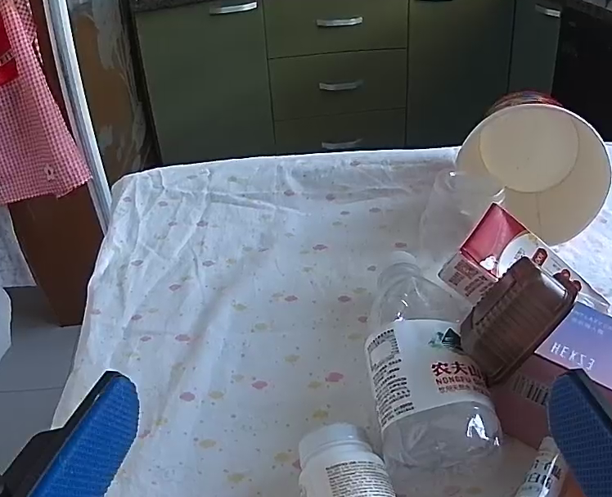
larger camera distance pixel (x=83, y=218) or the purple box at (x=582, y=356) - Pixel (x=83, y=218)
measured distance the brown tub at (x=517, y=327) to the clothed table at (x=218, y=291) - 24 cm
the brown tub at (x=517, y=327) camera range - 23 cm
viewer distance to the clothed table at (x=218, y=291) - 40 cm
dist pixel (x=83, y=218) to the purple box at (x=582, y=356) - 109 cm
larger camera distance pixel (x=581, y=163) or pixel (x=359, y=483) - Pixel (x=581, y=163)
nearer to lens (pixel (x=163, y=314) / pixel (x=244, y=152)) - Pixel (x=163, y=314)
